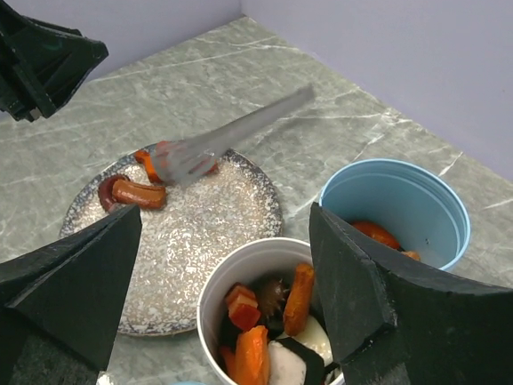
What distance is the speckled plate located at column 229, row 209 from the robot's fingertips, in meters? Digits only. 0.30
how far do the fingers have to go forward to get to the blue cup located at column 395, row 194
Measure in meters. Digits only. 0.10
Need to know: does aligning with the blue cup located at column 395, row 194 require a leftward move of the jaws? no
